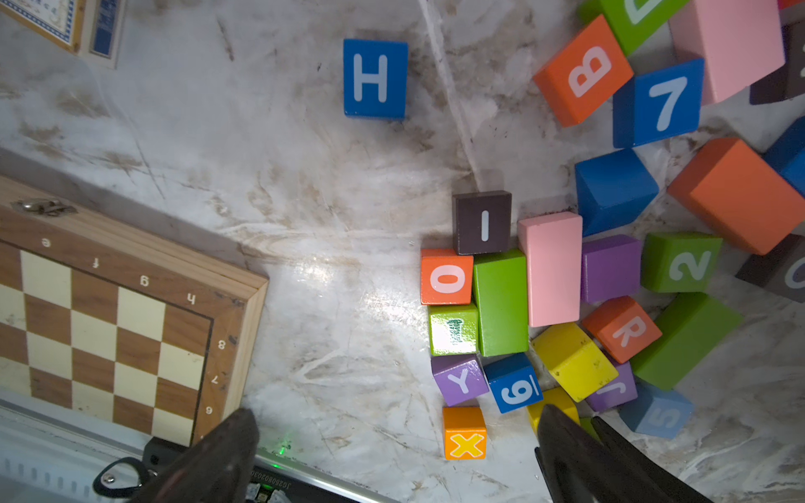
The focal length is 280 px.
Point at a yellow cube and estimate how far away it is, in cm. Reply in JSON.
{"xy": [577, 364], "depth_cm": 16.0}
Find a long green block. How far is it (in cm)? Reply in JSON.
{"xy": [697, 320], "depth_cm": 16.6}
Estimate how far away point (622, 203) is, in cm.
14.1
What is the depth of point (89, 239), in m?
0.144
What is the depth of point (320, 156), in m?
0.157
